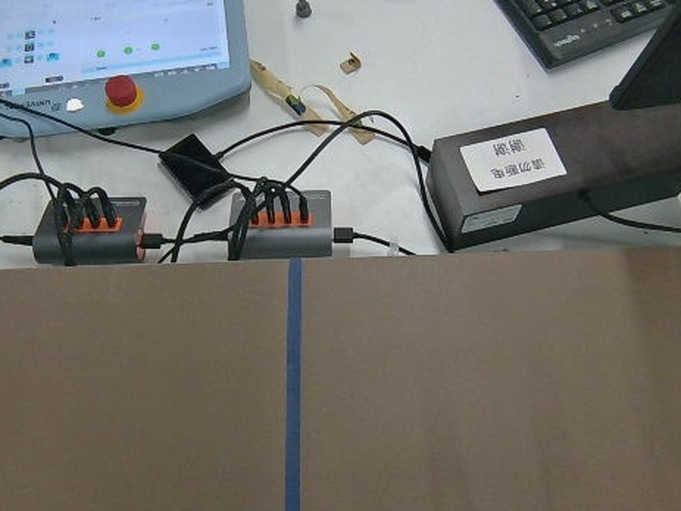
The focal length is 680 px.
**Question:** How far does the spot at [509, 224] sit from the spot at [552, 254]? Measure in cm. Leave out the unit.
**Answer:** 9.7

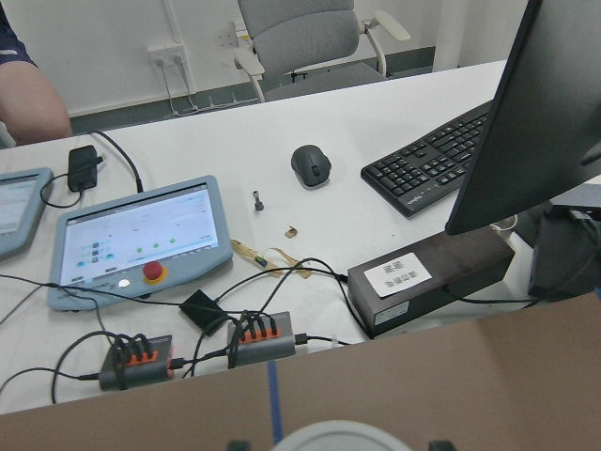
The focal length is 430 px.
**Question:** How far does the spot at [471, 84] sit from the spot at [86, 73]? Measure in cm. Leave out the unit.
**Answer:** 186.8

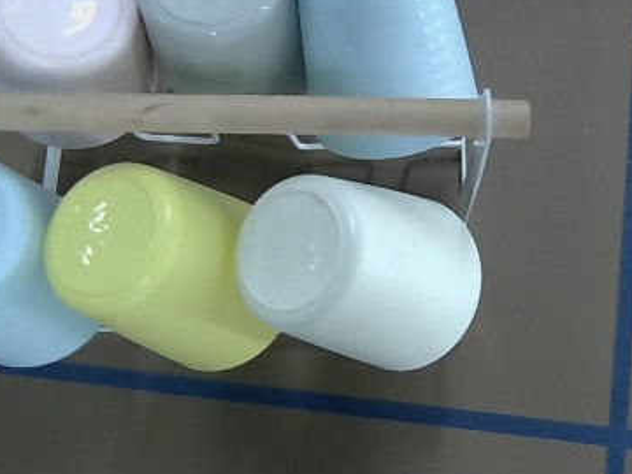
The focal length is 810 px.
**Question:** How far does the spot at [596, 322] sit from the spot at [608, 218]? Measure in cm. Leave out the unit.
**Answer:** 5.8

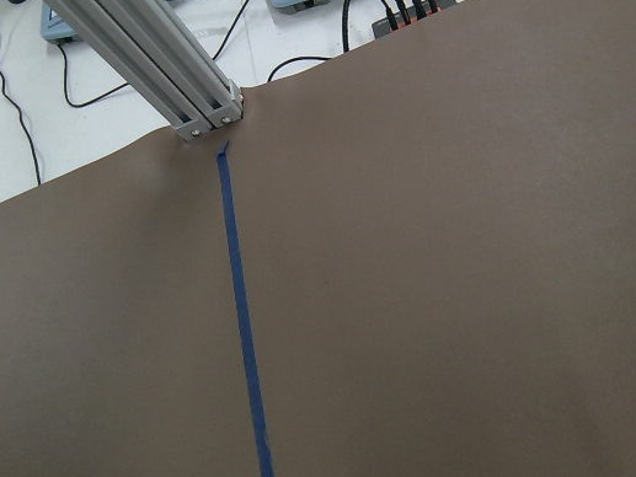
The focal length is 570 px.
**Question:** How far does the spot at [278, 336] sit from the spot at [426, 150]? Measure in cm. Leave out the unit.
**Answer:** 18.8

